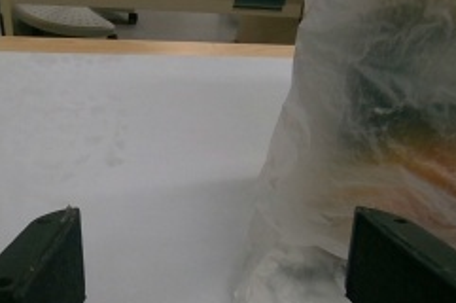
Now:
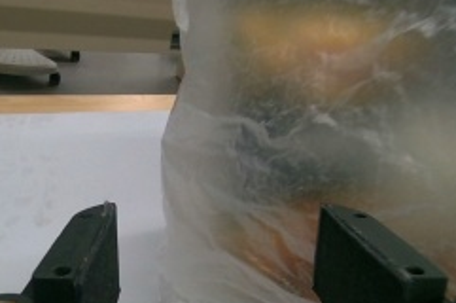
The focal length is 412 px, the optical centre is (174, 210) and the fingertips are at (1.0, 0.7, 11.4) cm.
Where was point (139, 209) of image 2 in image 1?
[215, 155]
